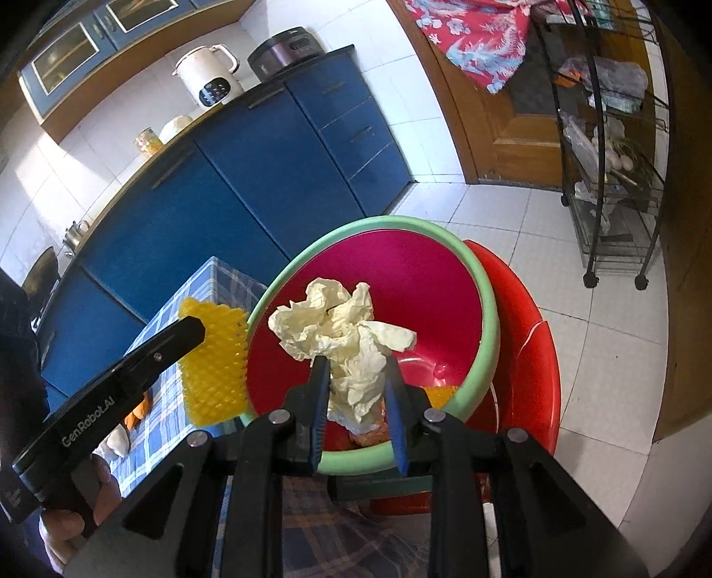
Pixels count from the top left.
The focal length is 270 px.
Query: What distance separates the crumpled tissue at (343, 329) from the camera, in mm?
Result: Its depth is about 121 mm.
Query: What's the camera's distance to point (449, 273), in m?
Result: Close to 0.260 m.
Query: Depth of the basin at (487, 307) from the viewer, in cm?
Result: 17.9 cm, roughly.
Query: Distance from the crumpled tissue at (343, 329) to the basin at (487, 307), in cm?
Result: My estimate is 11.6 cm.
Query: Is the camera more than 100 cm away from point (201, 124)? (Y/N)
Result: N.
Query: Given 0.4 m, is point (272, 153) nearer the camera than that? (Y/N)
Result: N.
